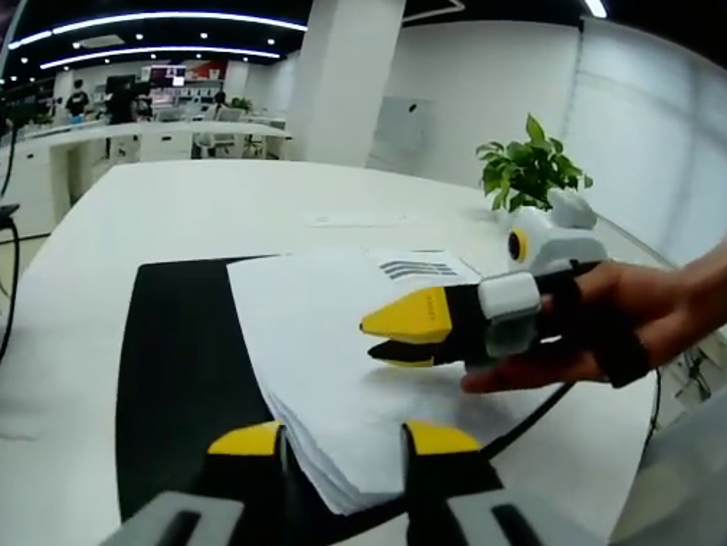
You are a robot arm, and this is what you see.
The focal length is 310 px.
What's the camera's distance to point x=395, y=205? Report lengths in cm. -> 76.1
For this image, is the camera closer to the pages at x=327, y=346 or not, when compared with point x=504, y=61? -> Yes.
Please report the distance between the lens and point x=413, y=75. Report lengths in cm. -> 317.2
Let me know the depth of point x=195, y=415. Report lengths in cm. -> 16.4
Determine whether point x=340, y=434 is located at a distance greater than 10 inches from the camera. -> No.
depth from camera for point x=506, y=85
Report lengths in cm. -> 228.3
